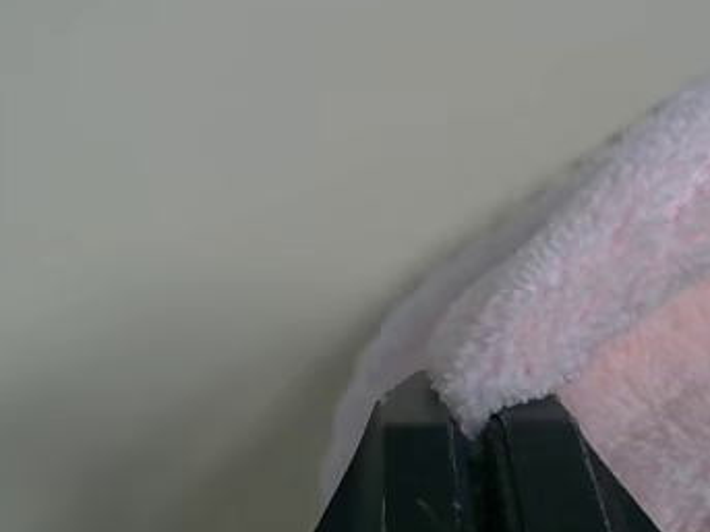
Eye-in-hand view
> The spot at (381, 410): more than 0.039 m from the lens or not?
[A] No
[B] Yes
B
